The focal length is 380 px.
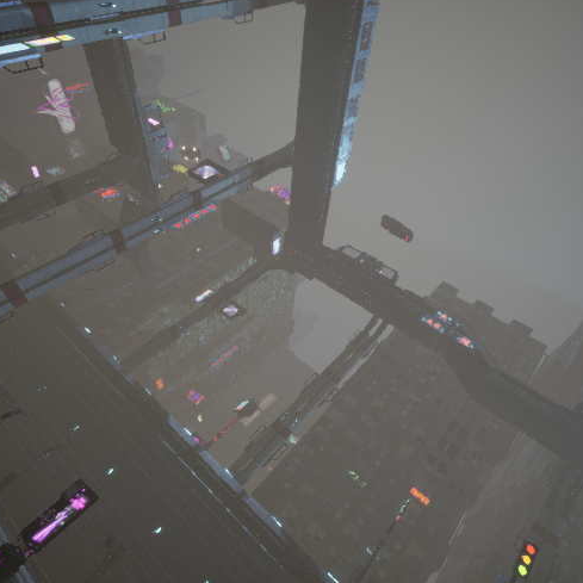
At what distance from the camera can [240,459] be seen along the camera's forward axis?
36.8 metres

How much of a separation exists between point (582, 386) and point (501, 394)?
28543 millimetres

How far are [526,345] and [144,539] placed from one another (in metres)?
57.8

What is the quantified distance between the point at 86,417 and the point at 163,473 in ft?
31.1

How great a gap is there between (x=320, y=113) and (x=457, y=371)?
104 feet

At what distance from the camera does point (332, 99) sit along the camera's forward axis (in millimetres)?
38590

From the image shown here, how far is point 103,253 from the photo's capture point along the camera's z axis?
32.7m

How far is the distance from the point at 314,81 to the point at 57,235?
5433 cm

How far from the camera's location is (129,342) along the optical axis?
5698cm

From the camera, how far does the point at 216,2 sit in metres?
30.2

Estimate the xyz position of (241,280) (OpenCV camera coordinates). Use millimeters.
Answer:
(-6995, -1332, 52559)

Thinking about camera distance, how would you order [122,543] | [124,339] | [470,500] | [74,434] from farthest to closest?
[124,339] → [470,500] → [74,434] → [122,543]

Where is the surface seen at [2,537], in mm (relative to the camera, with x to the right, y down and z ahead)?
(-19405, 16521, 23731)

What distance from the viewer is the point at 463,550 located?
54353 mm

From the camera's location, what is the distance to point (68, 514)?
18118 millimetres

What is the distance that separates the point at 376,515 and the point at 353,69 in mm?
45575

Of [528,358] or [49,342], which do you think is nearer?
[49,342]

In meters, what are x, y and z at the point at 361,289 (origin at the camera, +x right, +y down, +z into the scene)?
(8.80, -0.15, 48.81)

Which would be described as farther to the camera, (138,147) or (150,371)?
(150,371)

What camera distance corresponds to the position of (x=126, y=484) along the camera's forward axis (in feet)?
100

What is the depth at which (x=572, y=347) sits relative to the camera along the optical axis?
63.2 metres

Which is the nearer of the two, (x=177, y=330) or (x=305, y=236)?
(x=177, y=330)

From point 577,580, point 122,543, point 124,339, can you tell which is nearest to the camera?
point 122,543
